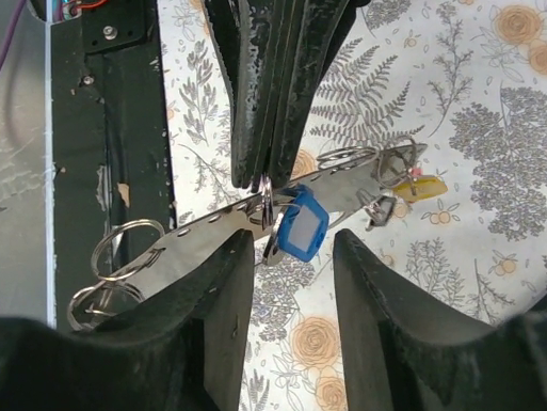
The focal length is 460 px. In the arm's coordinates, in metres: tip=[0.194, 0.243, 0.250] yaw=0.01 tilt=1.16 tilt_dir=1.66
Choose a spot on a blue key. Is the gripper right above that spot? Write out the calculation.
Blue key: pixel (305, 222)
Going straight down, the gripper lands at: (293, 239)
Offset right in the image: about 0.004 m
Offset up in the image: about 0.005 m
Image right, in the arm's axes = (cos(yaw), sin(yaw)) = (cos(0.01), sin(0.01)) = (1.000, 0.010)
Image up, in the arm's axes = (-sin(yaw), cos(yaw)) = (-0.010, 1.000)
Move = offset right * image right + offset up * image up = 0.004 * (1.000, 0.010) + 0.005 * (-0.010, 1.000) = (0.004, 0.005) m
Goal = tip + move = (0.194, 0.243) + (0.004, 0.005) = (0.198, 0.248) m
Distance to move = sqrt(0.004^2 + 0.005^2) = 0.006 m
Lined up (within 0.02 m)? 0.006 < 0.02, so yes
